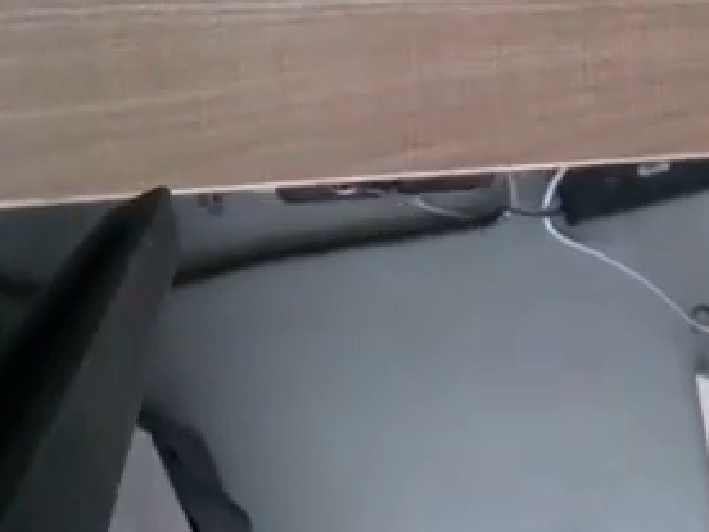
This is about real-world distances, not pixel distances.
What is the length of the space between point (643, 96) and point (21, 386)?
282 millimetres

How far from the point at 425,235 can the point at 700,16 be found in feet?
2.609

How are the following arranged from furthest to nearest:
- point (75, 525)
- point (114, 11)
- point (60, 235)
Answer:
point (60, 235)
point (114, 11)
point (75, 525)

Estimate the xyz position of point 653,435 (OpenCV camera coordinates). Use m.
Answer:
(0.420, 0.238, 1.134)

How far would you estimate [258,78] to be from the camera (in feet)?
1.016

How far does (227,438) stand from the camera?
3.621 ft

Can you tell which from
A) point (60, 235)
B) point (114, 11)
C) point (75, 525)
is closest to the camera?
point (75, 525)

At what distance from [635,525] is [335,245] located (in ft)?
1.884

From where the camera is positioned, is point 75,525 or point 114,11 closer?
point 75,525

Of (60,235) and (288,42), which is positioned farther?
(60,235)

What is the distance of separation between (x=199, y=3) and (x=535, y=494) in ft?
3.177

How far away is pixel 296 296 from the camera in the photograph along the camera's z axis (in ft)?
3.621

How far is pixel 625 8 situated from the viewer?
31.3cm

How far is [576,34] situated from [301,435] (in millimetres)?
869

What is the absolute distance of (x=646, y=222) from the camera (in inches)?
44.38

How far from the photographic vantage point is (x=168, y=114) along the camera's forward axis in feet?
1.014

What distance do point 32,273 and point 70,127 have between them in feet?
2.392

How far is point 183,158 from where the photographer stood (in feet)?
1.019

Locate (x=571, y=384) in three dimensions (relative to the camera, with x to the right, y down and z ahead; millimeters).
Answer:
(300, 163, 1126)

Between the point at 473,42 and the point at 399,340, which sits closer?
the point at 473,42

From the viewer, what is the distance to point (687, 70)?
0.315 m

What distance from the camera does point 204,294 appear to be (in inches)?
43.34

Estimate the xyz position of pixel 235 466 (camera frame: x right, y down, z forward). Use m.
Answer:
(-0.153, 0.261, 1.106)
